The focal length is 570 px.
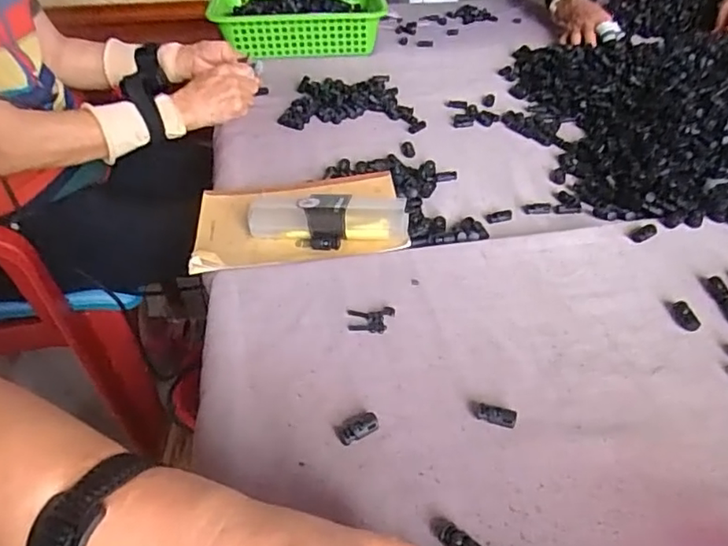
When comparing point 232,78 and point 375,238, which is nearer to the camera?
point 375,238

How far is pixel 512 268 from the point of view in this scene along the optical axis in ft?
1.744

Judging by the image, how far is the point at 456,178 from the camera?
694 millimetres

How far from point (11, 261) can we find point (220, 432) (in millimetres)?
442

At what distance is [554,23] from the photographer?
3.590ft

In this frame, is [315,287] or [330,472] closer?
[330,472]

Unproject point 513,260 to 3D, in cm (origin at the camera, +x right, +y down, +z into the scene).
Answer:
(14.5, -1.3, 54.2)

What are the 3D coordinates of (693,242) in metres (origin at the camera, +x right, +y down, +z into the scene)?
(0.332, -0.030, 0.550)

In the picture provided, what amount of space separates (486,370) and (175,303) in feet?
1.789

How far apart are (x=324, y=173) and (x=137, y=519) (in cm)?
51.1

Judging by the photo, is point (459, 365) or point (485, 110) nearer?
point (459, 365)

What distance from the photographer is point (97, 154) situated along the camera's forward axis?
744mm

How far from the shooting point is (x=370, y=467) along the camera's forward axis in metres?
0.379

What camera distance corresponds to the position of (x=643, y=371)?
1.411 feet

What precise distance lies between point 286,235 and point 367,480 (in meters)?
0.281

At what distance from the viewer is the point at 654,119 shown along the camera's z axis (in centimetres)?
70.0

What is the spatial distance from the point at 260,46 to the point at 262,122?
28.6cm

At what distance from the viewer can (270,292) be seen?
0.513 m

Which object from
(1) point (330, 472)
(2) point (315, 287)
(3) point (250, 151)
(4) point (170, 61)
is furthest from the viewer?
(4) point (170, 61)

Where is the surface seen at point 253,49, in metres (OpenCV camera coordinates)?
(-0.198, -0.404, 1.051)

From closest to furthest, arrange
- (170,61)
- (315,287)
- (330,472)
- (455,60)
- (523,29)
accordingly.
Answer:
(330,472) → (315,287) → (170,61) → (455,60) → (523,29)

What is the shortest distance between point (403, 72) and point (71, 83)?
538mm

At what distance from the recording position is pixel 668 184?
0.605 m
